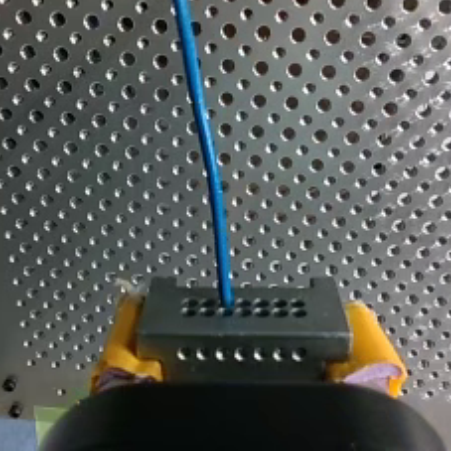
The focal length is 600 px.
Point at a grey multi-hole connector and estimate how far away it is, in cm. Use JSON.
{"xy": [271, 338], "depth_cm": 12.4}
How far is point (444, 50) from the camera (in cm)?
34.6
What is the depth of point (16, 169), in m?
0.40
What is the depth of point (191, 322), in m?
0.13
